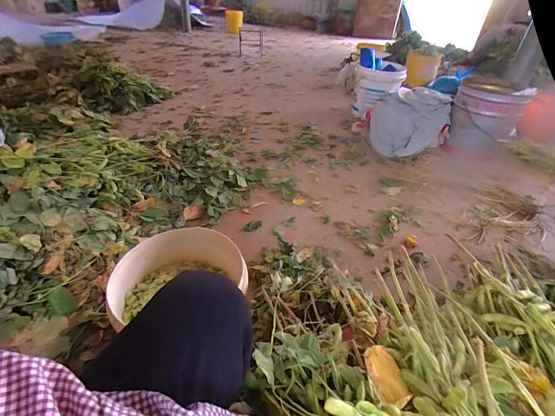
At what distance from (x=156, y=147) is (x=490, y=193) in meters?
1.242

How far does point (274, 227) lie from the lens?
3.211ft

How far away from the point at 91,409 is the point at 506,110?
65.95 inches

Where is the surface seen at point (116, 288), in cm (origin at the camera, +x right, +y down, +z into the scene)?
(-30.5, 15.3, 56.6)

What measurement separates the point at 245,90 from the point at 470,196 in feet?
4.874

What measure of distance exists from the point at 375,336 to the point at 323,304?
0.888ft

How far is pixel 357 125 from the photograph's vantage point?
1515mm

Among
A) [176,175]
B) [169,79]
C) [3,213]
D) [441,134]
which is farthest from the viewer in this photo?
[169,79]

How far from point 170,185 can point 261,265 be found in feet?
1.437

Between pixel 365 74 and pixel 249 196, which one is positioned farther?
pixel 365 74

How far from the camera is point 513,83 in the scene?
58.68 inches

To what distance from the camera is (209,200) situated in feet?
3.412

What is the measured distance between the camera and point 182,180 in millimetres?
1035

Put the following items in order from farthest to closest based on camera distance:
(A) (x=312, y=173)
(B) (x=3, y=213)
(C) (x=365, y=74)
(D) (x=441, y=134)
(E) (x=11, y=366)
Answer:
1. (C) (x=365, y=74)
2. (D) (x=441, y=134)
3. (A) (x=312, y=173)
4. (B) (x=3, y=213)
5. (E) (x=11, y=366)

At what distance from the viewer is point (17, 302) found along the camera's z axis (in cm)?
67.9

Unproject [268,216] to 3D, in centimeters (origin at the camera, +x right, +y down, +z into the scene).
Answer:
(-3.3, 2.9, 103.9)

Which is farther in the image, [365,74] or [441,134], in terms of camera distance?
[365,74]

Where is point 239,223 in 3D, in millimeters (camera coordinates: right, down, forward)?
(-125, 51, 994)

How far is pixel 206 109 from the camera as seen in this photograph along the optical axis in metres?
1.676

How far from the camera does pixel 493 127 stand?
135.1cm

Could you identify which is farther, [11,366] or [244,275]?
[244,275]

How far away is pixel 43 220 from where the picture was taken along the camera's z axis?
0.715 meters

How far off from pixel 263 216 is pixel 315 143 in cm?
61.9
